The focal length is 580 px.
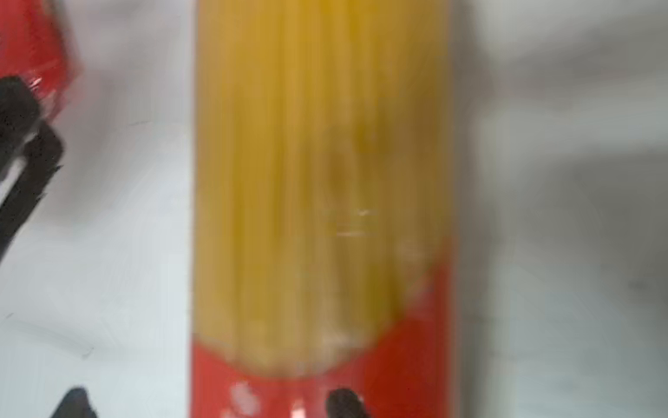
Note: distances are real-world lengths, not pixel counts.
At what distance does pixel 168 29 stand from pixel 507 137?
0.453 ft

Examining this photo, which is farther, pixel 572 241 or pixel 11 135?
pixel 11 135

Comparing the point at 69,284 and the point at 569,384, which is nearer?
the point at 569,384

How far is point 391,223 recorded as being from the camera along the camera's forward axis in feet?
0.452

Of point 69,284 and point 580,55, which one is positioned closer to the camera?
point 580,55

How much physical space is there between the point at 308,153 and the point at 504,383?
0.063 m

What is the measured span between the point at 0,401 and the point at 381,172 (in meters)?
0.313

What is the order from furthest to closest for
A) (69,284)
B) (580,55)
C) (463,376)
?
(69,284) → (463,376) → (580,55)

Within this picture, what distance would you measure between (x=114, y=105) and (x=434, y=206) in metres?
0.166

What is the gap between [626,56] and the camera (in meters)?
0.127

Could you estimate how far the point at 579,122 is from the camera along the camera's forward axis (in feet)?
0.439

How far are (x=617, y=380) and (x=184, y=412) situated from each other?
0.147 metres

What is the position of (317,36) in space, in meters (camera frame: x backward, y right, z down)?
(-0.140, -0.004, -0.039)

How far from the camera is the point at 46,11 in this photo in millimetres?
273

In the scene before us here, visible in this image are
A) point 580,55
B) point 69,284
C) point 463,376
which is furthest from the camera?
point 69,284

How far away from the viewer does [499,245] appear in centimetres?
14.7

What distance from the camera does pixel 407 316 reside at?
0.138 metres

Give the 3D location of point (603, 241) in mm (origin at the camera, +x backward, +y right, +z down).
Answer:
(-134, 52, 4)

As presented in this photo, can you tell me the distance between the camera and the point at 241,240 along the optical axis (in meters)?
0.153

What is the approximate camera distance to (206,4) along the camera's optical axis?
16.4 centimetres

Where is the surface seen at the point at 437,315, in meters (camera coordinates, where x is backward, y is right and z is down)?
(-0.141, 0.021, 0.020)

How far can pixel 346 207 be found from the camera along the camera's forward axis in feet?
0.456
